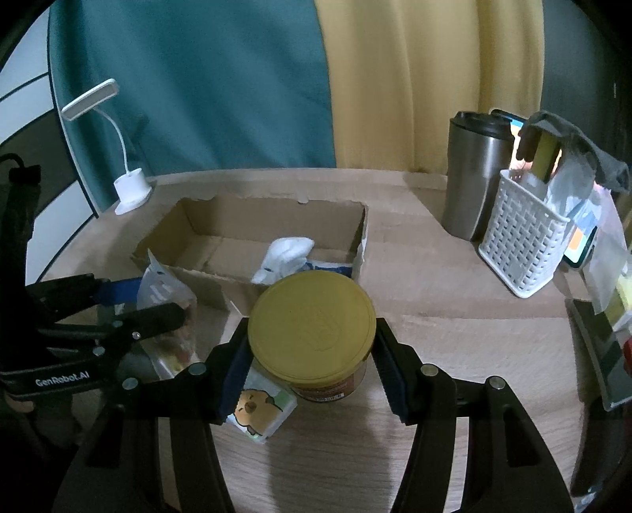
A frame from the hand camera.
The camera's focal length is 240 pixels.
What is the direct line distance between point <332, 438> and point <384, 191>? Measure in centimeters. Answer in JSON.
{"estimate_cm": 38.2}
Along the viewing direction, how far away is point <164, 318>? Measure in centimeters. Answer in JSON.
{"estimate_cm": 12.8}
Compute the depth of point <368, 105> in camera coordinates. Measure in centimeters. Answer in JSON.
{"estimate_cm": 37.5}
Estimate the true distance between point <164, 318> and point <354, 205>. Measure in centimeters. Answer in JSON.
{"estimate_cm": 20.6}
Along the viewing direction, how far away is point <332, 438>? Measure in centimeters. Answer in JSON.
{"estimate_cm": 14.9}
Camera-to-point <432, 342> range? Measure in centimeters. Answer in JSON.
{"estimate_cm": 19.9}
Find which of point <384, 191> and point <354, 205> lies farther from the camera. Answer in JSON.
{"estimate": "point <384, 191>"}
